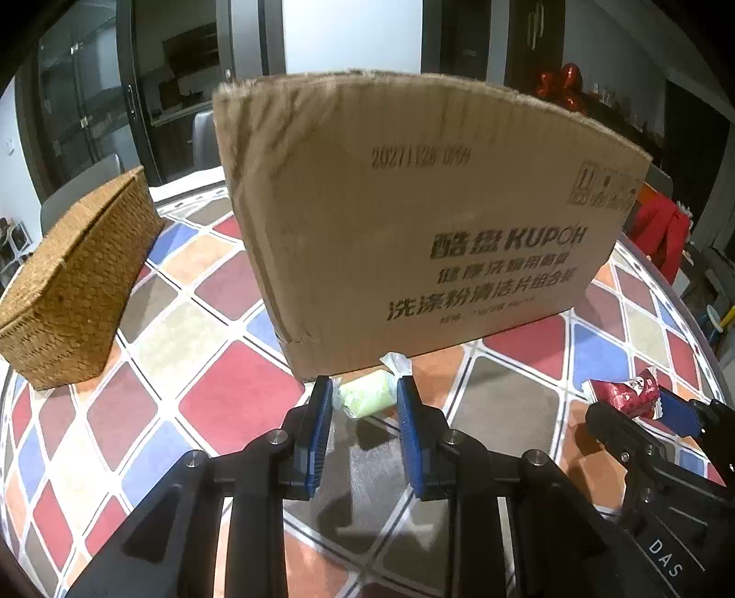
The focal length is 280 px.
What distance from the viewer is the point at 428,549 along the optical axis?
100 millimetres

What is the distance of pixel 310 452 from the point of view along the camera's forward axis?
7.0cm

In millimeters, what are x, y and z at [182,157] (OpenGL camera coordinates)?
(-2050, 1751, -2335)

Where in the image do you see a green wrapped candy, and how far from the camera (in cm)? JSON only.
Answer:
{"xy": [368, 398], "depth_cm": 11.6}

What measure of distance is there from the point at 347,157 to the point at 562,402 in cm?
18.9

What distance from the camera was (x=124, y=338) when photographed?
7.18 inches

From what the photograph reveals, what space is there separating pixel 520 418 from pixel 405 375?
90 millimetres

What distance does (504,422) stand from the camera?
0.471 feet

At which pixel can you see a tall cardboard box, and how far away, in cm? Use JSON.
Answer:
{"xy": [414, 239], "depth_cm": 9.8}

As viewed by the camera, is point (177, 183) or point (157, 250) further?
point (177, 183)

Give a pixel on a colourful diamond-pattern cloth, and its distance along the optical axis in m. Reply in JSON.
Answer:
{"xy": [239, 400], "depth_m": 0.155}

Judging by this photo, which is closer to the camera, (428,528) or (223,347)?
(428,528)

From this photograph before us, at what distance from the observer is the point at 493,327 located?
17.3 cm

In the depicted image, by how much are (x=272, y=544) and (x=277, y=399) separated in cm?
12.2

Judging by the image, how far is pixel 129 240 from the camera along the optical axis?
0.220 m

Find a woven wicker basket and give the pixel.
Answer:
(76, 281)

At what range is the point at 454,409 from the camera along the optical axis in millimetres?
151

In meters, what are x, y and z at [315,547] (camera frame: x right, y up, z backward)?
(-0.024, -0.115, -0.102)

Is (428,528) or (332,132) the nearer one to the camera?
(332,132)

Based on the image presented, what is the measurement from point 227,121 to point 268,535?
9.5cm

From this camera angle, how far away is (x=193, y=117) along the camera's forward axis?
2.066 meters
